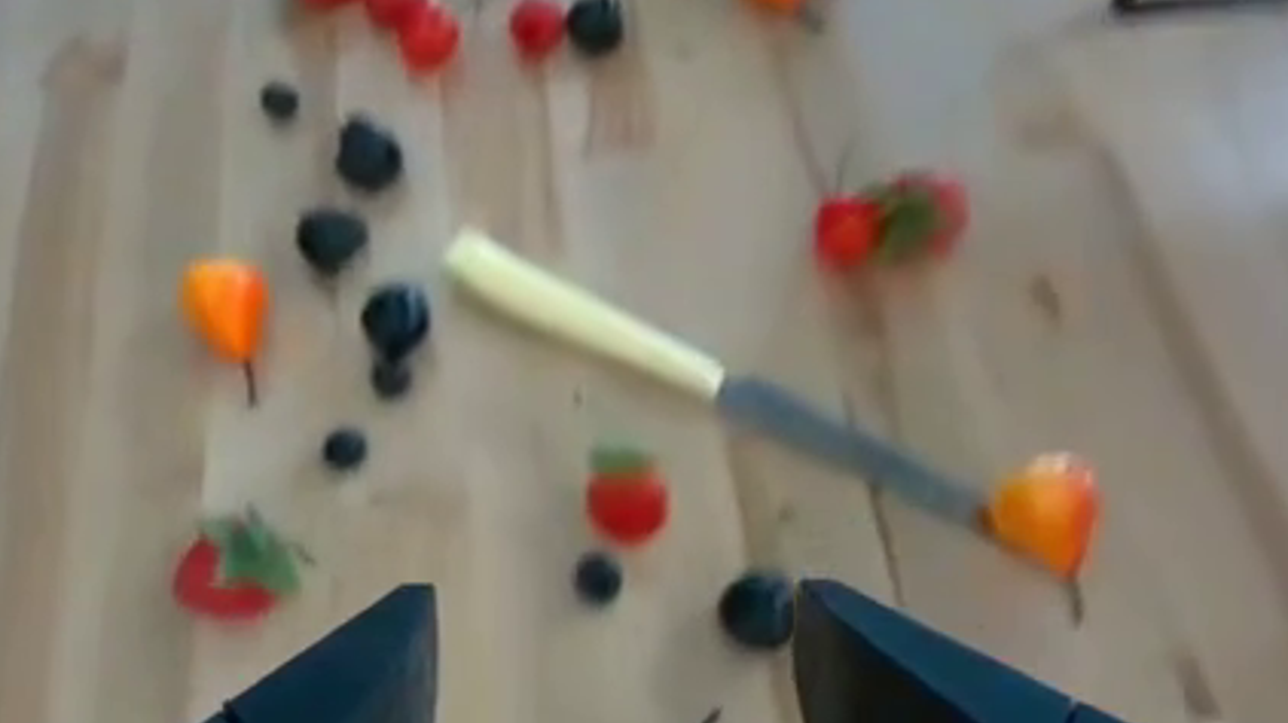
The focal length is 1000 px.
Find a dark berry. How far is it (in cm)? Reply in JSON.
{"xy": [755, 605], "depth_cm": 29.3}
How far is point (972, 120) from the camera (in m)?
0.40
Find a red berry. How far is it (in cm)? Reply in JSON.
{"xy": [538, 10], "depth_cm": 41.4}
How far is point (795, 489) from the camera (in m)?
0.33
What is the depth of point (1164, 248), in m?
0.37
